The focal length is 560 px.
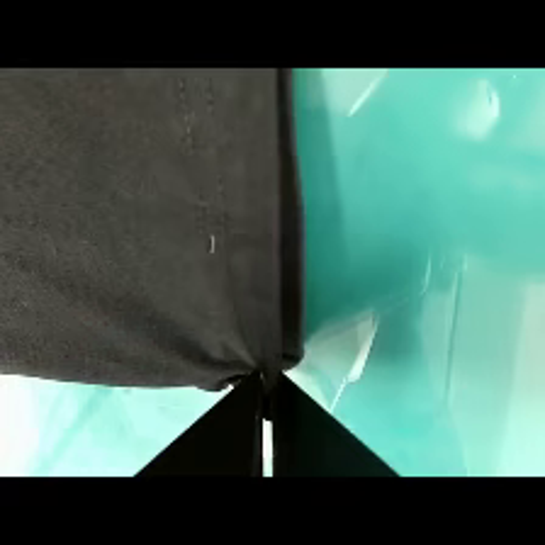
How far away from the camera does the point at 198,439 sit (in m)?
0.12

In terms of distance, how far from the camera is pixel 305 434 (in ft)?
0.40

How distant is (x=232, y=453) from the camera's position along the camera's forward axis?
0.11 meters

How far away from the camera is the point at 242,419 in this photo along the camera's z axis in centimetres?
12.8

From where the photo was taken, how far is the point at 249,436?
120 millimetres

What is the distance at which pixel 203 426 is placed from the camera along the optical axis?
12.4cm

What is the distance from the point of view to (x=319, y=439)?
0.12m

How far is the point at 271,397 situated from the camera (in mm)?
149

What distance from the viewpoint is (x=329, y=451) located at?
11.3cm
